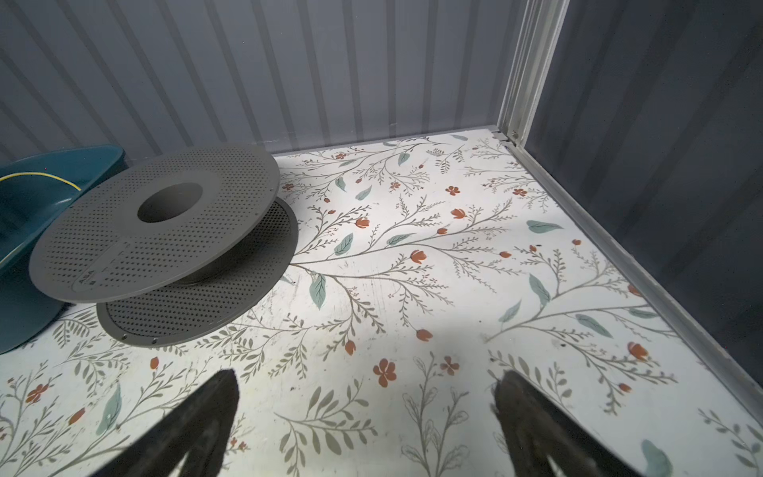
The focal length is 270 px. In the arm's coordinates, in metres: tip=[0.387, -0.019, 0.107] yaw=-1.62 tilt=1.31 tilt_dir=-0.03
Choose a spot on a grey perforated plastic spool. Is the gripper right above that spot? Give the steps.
Grey perforated plastic spool: at (171, 315)
Going straight down, the gripper lands at: (376, 453)
Gap right in the picture ≈ -0.180 m
Gap up in the picture ≈ 0.097 m
Picture right, in the arm's axes = (cos(yaw), sin(yaw)) = (cos(-1.62), sin(-1.62)) = (-0.049, -0.999)
Picture up, in the arm's axes = (-sin(yaw), cos(yaw)) = (0.999, -0.049)
Move = gap right × picture right + gap up × picture up = -0.180 × (-0.049, -0.999) + 0.097 × (0.999, -0.049) = (0.106, 0.175) m
New position = tip + move = (0.387, -0.019) + (0.106, 0.175) = (0.493, 0.156) m
Distance to move = √(0.106² + 0.175²) = 0.205 m
Lined up (within 0.02 m)? 0.205 ≥ 0.02, so no
